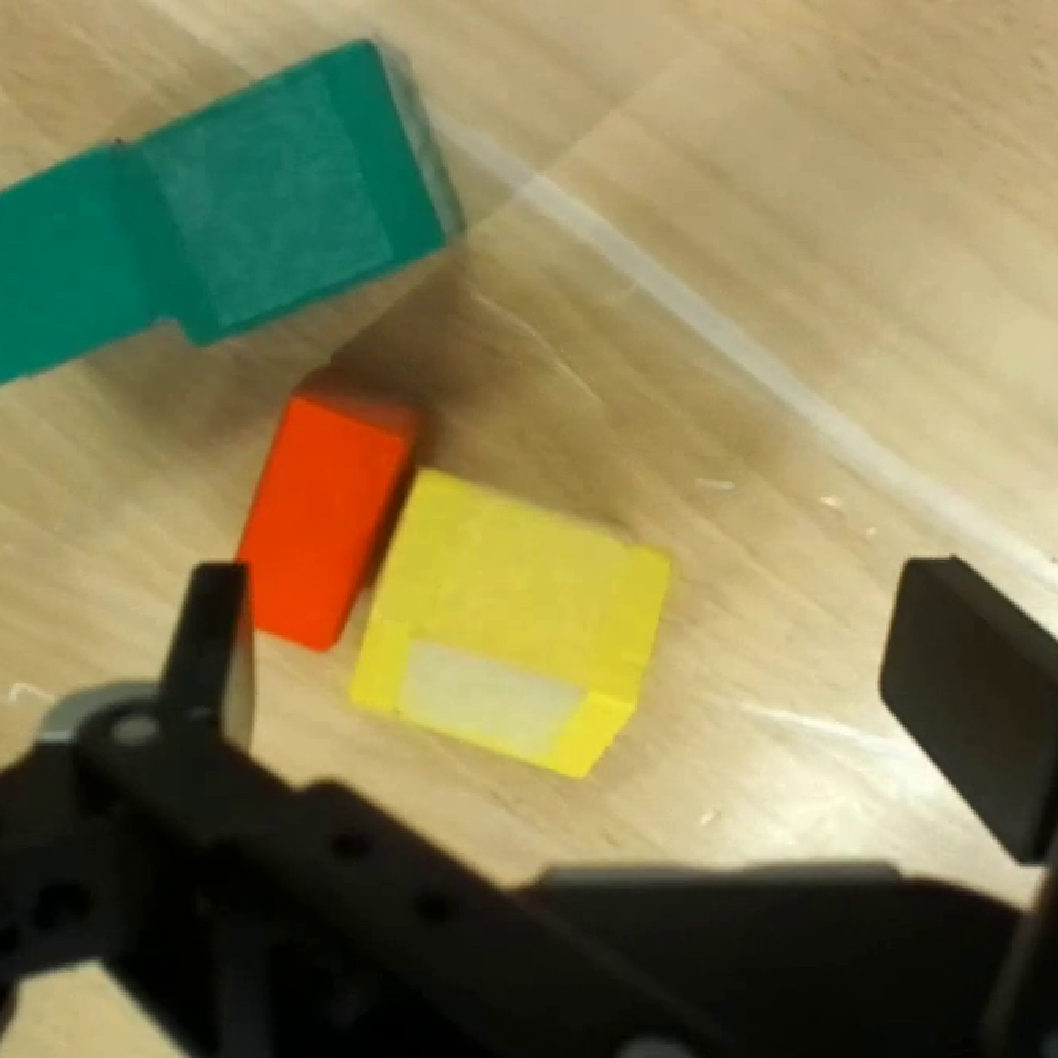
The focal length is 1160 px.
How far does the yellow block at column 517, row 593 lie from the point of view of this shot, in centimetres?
16.5 centimetres.
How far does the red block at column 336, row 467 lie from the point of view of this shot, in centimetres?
17.0 centimetres.
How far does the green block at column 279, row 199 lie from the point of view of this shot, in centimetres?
14.6 centimetres.
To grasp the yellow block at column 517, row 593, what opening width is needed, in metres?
0.039 metres.
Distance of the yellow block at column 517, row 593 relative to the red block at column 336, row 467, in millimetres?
32 millimetres.
